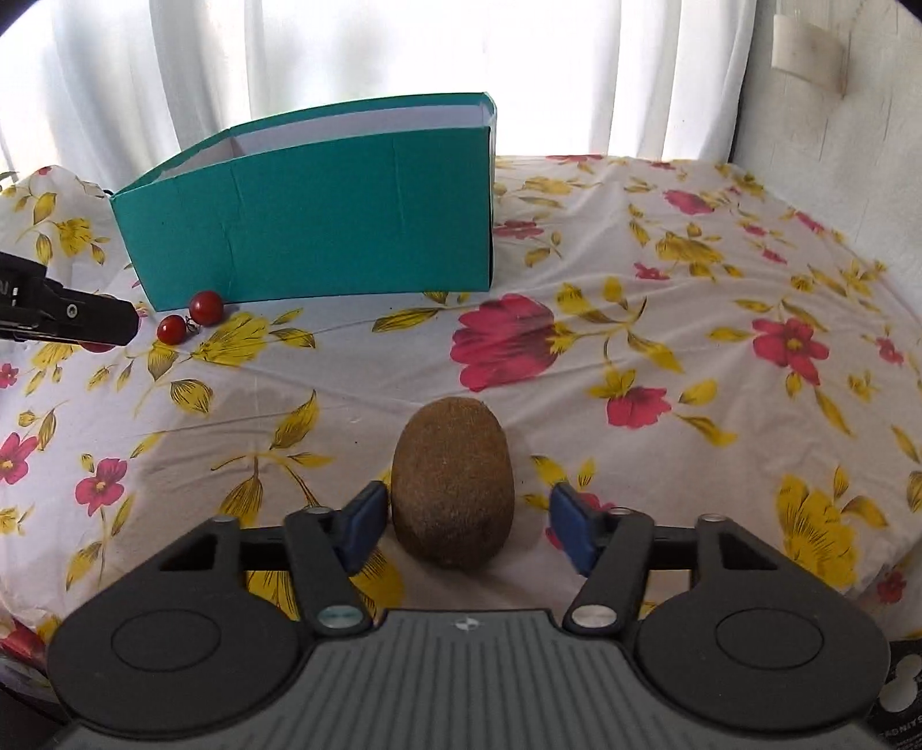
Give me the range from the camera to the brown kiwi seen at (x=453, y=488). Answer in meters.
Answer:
0.140m
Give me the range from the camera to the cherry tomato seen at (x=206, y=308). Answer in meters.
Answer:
0.262m
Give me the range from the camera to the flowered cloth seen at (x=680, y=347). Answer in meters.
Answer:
0.240m
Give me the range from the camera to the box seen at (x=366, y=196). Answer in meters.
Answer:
0.234m
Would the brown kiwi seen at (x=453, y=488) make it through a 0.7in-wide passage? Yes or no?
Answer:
No
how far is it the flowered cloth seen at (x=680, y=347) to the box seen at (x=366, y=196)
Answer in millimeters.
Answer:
210mm
